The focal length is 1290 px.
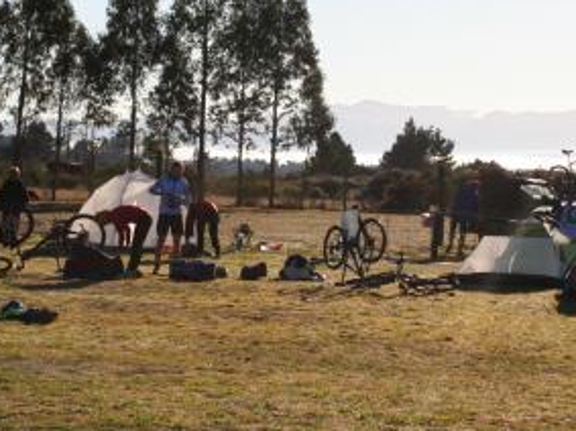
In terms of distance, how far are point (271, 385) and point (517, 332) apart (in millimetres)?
5177

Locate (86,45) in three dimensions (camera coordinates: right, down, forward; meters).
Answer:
(-9.27, -7.81, 59.00)

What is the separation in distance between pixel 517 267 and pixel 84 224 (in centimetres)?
897

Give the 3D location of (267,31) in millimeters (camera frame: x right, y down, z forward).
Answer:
(-1016, -9154, 64006)

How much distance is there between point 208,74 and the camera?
197ft

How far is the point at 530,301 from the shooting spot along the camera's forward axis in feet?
61.4

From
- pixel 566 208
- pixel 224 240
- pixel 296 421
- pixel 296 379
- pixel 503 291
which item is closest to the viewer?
pixel 296 421

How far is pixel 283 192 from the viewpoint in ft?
218

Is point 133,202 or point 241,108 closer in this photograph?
point 133,202

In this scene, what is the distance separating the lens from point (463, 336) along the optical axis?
47.6 feet

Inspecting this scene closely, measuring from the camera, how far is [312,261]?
2366 cm

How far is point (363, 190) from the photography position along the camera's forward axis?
213 feet

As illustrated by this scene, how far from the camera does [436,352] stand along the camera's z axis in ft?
43.1

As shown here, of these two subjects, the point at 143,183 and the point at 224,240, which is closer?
the point at 143,183

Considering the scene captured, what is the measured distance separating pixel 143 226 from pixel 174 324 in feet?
22.1

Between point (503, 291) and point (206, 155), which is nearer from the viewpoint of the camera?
point (503, 291)

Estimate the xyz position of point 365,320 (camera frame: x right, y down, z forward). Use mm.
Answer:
(942, 1279, 15811)

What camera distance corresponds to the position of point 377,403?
9.97 metres

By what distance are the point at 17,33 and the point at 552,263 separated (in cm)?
3690

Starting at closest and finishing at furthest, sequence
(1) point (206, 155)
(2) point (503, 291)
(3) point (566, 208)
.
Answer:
(2) point (503, 291), (3) point (566, 208), (1) point (206, 155)

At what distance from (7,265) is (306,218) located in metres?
27.8

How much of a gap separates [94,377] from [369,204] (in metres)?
51.8

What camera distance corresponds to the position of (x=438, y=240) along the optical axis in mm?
27961
